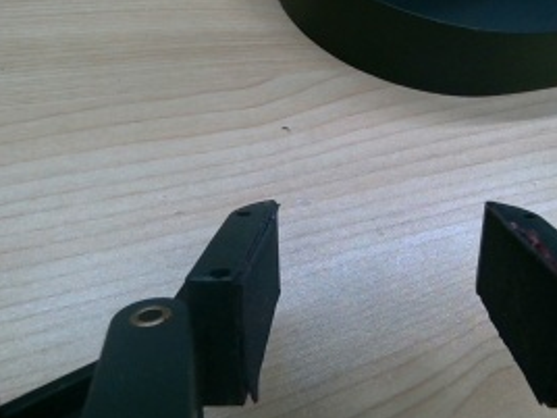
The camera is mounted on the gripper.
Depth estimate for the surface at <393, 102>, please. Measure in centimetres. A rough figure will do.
I'd say 16 cm.
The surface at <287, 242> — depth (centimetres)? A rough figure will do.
Around 13 cm.
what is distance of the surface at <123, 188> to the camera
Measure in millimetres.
Estimated at 143 mm.
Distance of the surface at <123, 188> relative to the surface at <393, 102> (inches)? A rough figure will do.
I'd say 4 in.
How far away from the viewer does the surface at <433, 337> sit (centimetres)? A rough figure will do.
Somewhere near 12 cm.
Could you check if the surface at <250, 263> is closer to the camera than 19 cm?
Yep.
